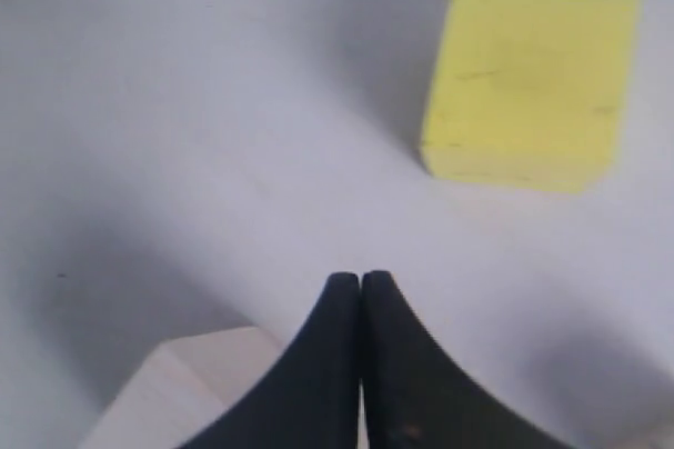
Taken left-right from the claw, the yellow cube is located 0.055 m to the right.
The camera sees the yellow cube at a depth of 0.177 m.
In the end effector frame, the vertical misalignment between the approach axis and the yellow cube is 0.030 m up.
